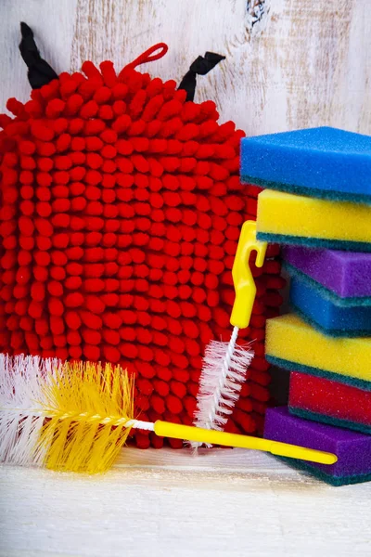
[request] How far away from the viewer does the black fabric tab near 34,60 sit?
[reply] Somewhere near 0.596 m.
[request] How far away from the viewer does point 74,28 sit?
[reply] Somewhere near 0.611 m.
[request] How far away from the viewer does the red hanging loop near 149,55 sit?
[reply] Somewhere near 0.609 m.
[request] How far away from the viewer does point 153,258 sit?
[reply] Somewhere near 0.586 m.
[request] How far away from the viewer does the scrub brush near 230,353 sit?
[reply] Somewhere near 0.583 m.
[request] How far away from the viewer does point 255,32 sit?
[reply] Somewhere near 0.616 m.
